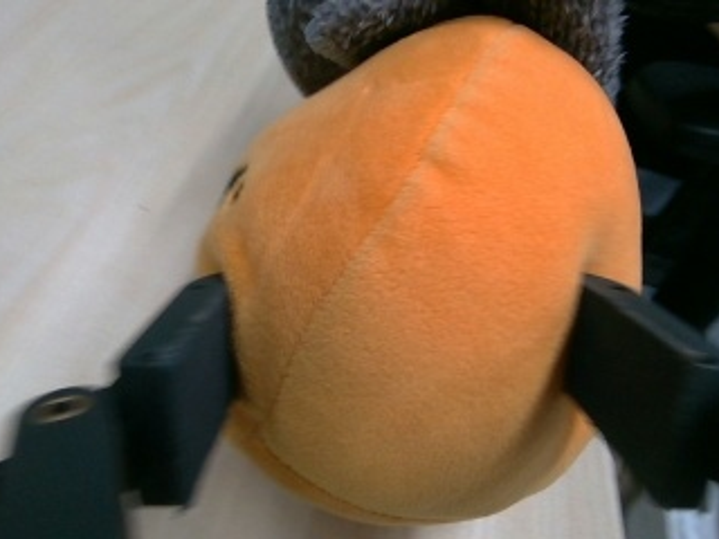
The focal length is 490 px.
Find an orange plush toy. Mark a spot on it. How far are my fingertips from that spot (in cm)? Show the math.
Where the fingertips would meet: pixel (398, 302), depth ~ 11.4 cm
Orange plush toy: pixel (421, 279), depth ~ 7.6 cm
Forward = object depth - fingertip depth = 7.6 - 11.4 = -3.8 cm
Right of the fingertips ~ 0.0 cm
Down from the fingertips ~ -0.6 cm
Total distance = sqrt(forward**2 + right**2 + down**2) = sqrt((-3.8)**2 + 0.0**2 + (-0.6)**2) = 3.8 cm
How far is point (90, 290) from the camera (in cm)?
17.5
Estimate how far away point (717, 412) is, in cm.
6.6
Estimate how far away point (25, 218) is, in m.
0.187
